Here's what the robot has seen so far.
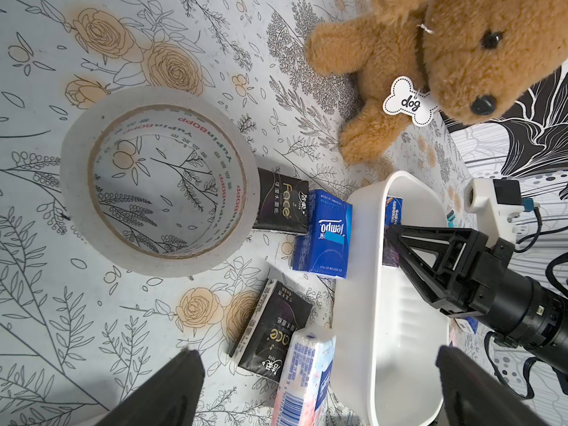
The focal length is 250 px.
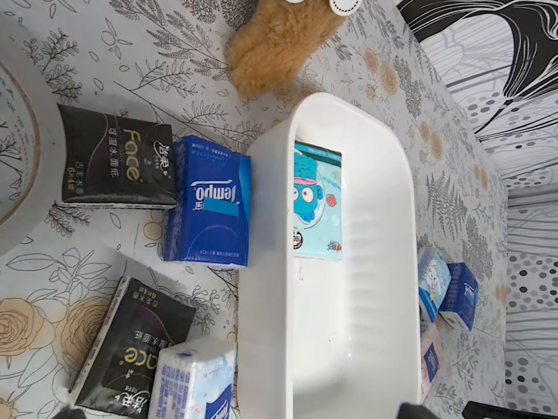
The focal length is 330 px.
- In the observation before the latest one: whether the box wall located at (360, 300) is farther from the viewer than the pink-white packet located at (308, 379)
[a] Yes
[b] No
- a
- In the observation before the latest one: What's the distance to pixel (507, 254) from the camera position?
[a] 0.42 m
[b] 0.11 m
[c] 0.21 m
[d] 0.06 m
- c
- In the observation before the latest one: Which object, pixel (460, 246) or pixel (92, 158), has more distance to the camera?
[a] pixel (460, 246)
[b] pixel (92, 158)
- a
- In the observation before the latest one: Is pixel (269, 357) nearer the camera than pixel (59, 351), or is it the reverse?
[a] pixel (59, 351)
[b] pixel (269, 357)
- a
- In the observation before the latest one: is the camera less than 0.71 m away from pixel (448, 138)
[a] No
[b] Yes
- b
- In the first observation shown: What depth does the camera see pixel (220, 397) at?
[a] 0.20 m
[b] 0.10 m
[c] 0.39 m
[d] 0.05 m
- a
